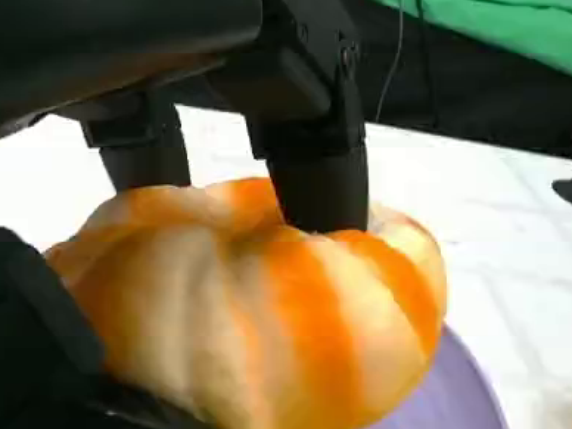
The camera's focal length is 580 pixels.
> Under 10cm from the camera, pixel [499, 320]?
no
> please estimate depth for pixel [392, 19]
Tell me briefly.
67.9cm from the camera.
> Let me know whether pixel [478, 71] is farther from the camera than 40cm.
yes
